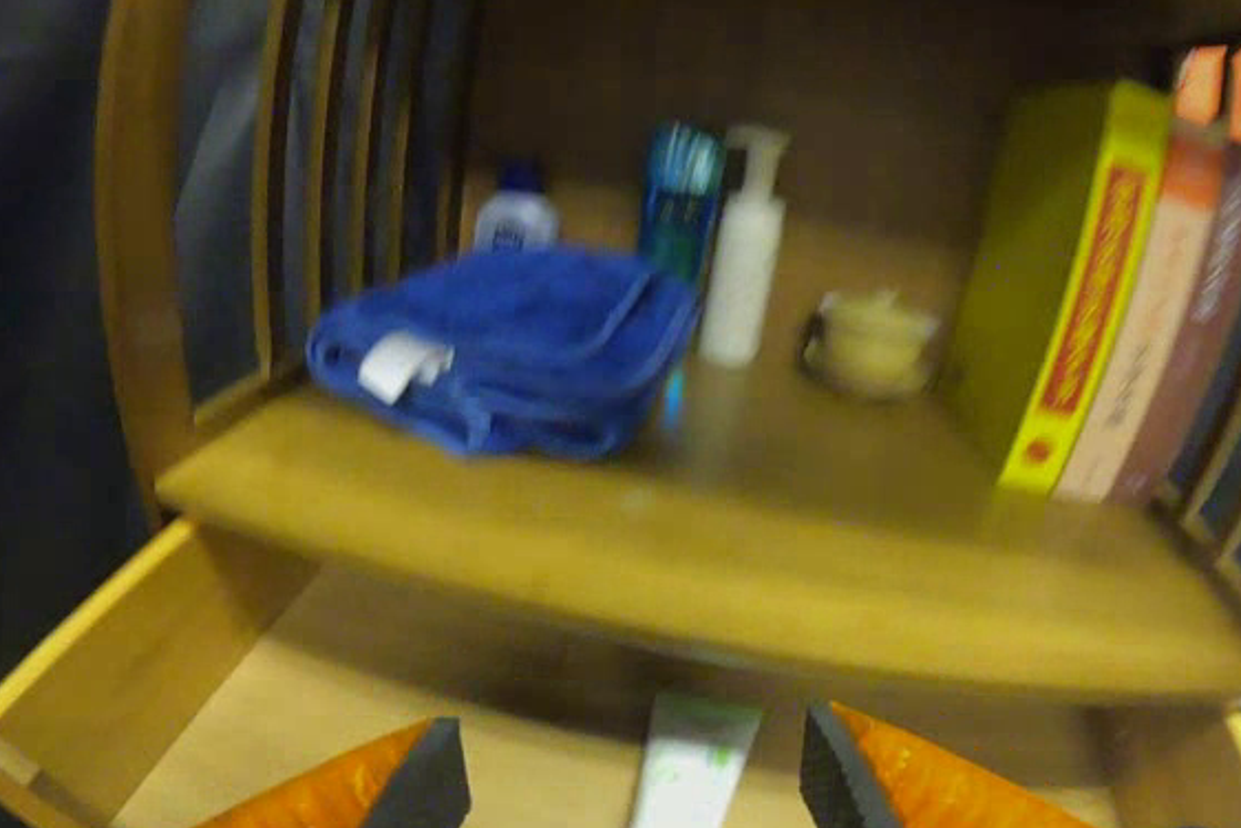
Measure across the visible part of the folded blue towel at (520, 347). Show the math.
True span ≈ 20.3 cm
Edge pixels: (310, 338), (683, 354)
Apparent span = √((683 − 310)² + (354 − 338)²) = 373 px
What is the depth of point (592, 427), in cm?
35.6
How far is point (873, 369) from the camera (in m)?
0.479
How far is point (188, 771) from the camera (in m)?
0.263
